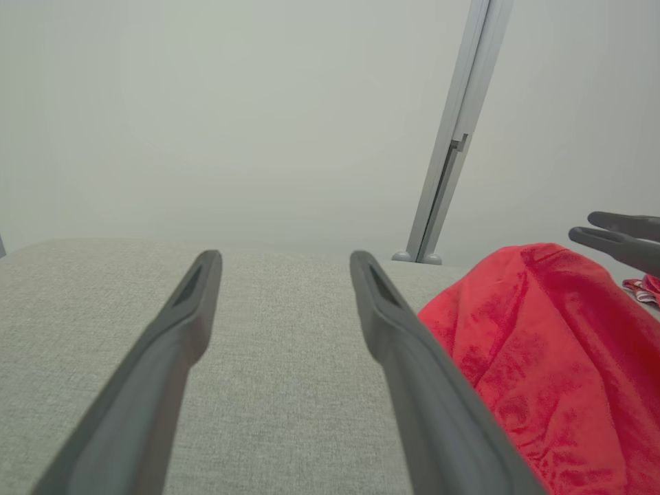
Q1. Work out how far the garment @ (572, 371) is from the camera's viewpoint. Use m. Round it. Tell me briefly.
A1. The garment @ (572, 371) sits about 0.22 m away.

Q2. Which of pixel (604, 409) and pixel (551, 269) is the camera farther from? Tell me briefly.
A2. Pixel (551, 269), it's more distant.

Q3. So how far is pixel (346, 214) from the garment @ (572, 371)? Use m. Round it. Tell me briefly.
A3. The distance is about 0.52 m.

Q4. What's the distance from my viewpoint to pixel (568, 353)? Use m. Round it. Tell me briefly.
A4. Its depth is about 0.22 m.

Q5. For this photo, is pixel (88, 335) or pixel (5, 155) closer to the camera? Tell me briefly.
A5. Should be pixel (88, 335).

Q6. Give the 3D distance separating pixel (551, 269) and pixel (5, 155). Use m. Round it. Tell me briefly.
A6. ~0.93 m

